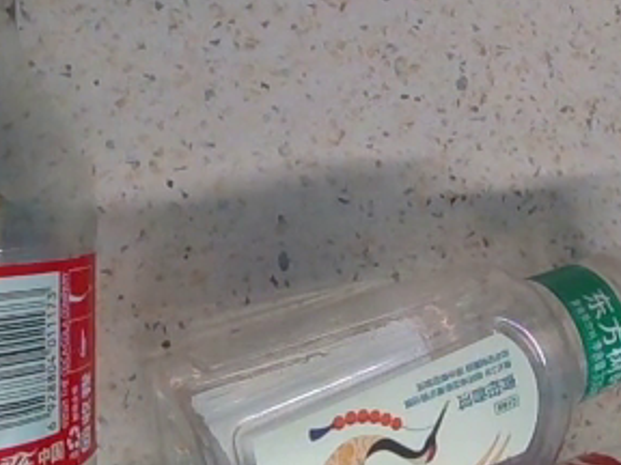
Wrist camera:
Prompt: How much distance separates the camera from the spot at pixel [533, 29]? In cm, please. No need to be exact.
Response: I'd say 29 centimeters.

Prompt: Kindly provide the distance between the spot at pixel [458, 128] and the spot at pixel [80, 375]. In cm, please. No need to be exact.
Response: It comes to 15 centimeters.

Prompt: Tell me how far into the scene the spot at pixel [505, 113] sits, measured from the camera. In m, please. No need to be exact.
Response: It's 0.28 meters away.

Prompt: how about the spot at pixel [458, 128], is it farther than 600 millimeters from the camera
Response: Nope

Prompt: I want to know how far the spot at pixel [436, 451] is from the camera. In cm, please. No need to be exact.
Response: Maybe 21 centimeters.

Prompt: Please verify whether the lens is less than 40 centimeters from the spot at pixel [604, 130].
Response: Yep

